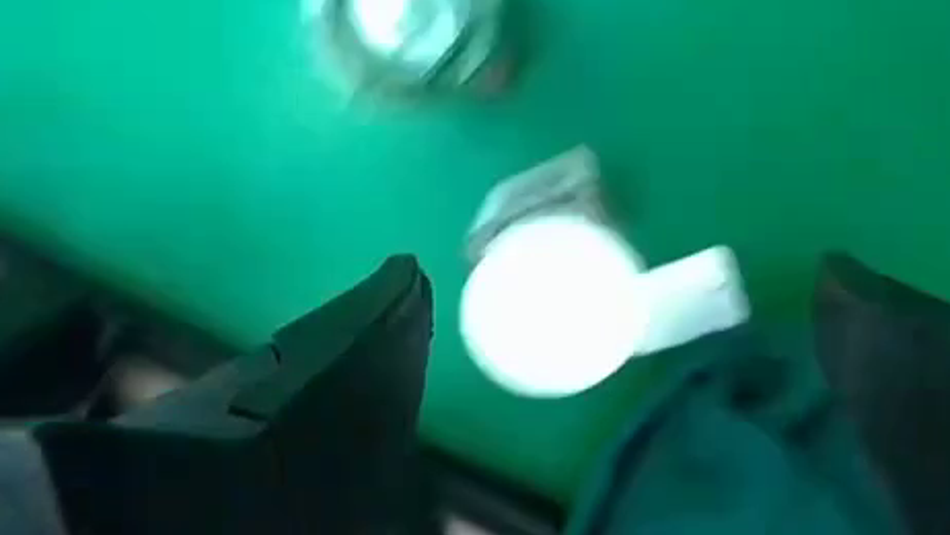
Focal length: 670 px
In the wrist camera view, aligning the jaws with the white-capped jar located at (547, 301) takes a move of 0.01 metres to the left and 0.04 metres down.
Along the tool axis, the white-capped jar located at (547, 301) sits beyond the tool tip by 0.05 metres.
